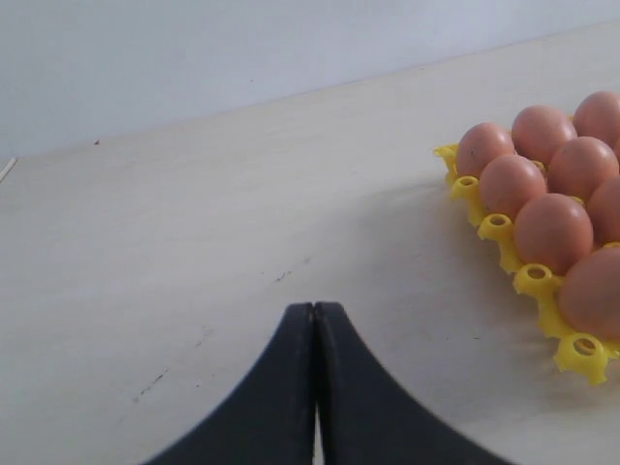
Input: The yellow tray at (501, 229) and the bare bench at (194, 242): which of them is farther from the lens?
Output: The bare bench
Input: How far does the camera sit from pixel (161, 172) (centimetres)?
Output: 55.4 cm
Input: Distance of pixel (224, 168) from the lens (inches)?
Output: 21.1 in
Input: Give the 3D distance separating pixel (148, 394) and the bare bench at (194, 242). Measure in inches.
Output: 6.0 in
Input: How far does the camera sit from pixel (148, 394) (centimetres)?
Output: 30.7 cm
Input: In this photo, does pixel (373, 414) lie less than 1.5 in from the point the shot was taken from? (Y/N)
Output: N
